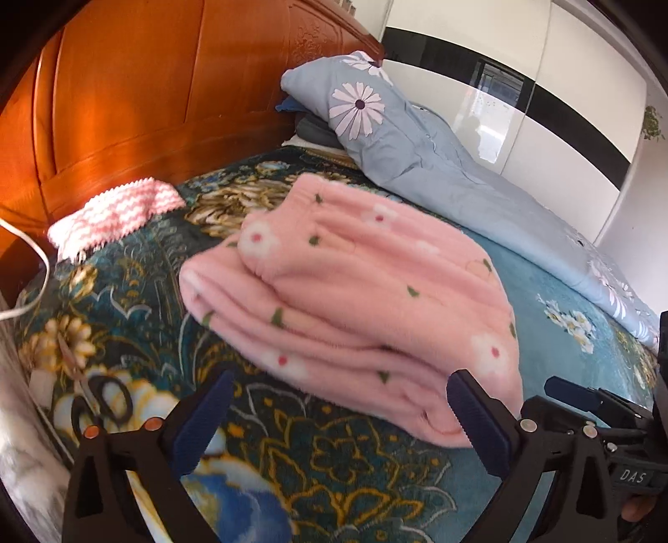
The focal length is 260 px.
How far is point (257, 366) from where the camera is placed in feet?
0.629

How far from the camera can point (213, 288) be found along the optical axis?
0.181 meters

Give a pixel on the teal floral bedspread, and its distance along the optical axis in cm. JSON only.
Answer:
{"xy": [325, 468], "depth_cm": 14.7}

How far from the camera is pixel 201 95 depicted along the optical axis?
0.318 meters

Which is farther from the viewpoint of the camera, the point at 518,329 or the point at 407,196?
the point at 407,196

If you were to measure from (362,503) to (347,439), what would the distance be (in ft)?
0.170

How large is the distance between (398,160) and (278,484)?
1.970 ft

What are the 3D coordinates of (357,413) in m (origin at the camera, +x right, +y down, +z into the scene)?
(0.015, 0.093, 0.184)

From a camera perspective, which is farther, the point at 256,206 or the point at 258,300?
the point at 256,206

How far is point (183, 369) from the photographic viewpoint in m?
0.170

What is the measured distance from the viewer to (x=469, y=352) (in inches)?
5.70

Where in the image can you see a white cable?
[46,265]

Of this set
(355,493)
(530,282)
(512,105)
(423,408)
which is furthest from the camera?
(512,105)

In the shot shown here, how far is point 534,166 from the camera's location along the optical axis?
4.033ft

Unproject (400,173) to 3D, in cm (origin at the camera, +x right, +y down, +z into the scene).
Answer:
(14.1, -27.1, 52.1)

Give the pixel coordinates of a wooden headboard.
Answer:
[137,105]

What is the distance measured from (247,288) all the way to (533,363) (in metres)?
0.357

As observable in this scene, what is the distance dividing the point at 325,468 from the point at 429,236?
23.6 cm

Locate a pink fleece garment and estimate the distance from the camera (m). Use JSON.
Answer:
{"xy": [355, 305], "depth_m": 0.166}

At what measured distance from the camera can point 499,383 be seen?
138 mm

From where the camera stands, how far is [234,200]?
14.92 inches
